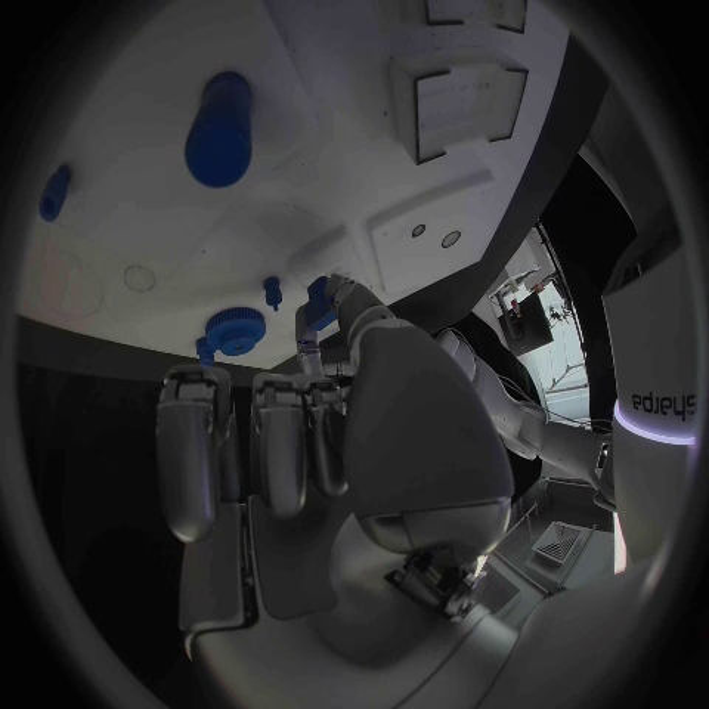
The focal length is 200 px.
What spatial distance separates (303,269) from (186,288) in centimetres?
9.2

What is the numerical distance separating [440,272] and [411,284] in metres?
0.046

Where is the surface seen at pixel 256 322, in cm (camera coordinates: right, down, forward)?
(-9.0, -2.5, 17.5)

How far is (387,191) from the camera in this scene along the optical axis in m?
0.115

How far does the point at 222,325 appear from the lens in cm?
15.5

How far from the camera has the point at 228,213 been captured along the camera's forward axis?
0.277 feet

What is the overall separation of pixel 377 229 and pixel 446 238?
3.35 inches

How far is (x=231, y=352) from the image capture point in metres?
0.185

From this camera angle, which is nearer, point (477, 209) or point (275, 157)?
point (275, 157)

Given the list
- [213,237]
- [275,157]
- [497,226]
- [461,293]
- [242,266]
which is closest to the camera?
[275,157]

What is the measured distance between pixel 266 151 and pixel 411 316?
365 millimetres

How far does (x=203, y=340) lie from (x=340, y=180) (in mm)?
178

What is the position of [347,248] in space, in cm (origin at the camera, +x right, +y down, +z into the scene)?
(-0.2, -6.8, 14.9)

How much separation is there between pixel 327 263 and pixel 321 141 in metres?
0.084

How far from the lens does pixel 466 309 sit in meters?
0.530

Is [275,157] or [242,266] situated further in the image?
[242,266]

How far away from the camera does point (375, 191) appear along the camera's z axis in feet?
0.371

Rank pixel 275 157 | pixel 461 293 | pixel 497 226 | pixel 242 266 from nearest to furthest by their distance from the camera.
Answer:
pixel 275 157 < pixel 242 266 < pixel 497 226 < pixel 461 293

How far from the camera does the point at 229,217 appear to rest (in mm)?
88

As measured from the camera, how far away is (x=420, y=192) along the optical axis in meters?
0.122

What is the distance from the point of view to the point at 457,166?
10.4 centimetres

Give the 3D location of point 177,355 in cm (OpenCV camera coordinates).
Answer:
(-20.7, 0.0, 18.3)

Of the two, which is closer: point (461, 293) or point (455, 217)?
point (455, 217)
